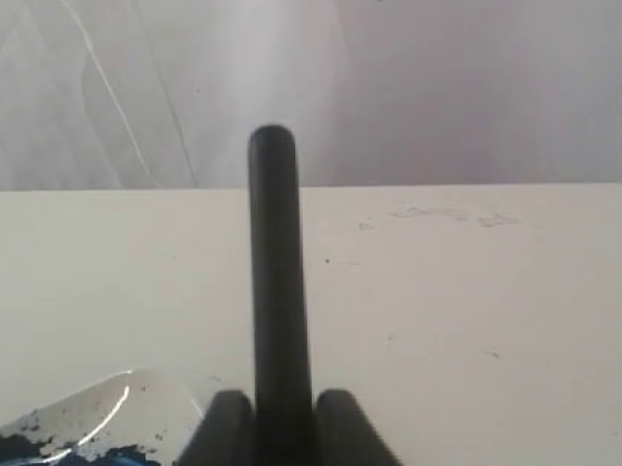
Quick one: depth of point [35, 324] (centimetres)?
43.8

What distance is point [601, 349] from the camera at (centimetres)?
33.4

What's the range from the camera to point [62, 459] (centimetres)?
33.8

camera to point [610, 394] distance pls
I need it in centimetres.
31.5

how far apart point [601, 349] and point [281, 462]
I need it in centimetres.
26.5

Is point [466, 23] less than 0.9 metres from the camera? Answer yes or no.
yes

